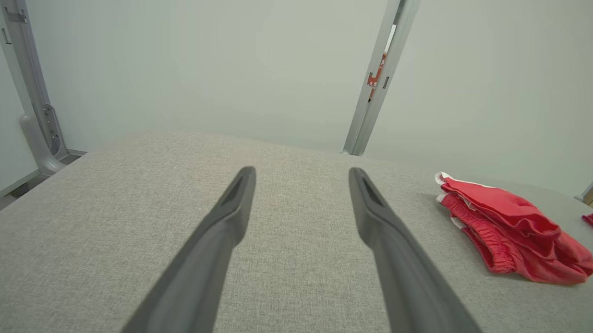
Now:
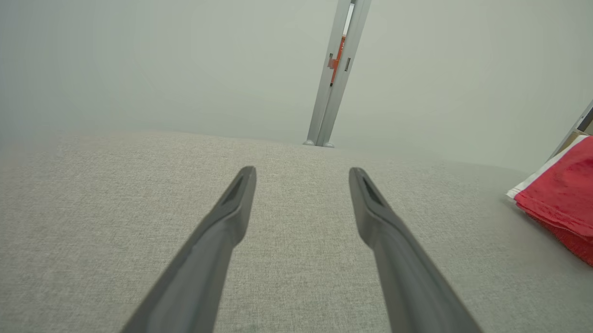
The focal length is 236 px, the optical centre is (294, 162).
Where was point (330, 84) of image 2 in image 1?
[368, 100]
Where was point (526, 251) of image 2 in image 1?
hidden
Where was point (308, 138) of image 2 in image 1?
[344, 149]
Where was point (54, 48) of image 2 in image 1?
[134, 62]
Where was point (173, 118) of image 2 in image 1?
[225, 125]
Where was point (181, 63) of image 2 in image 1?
[237, 78]
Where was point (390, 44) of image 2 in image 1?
[428, 64]
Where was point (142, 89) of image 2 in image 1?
[202, 99]
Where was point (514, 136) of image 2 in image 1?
[554, 157]
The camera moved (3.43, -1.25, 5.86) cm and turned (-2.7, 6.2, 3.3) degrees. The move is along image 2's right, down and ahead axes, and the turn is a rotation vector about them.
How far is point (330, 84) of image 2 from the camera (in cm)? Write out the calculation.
Match in image 1: (368, 100)
Lens distortion: small
Corrected for the turn = (368, 100) rotated by (2.7, -6.2, -3.3) degrees = (338, 86)
Parallax in x = 338 − 330 = 8 px, too small to triangulate
Estimated depth ≈ 67.3 cm
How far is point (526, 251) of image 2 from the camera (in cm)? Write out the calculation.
Match in image 1: hidden, so can't triangulate
Estimated depth ≈ 27.6 cm
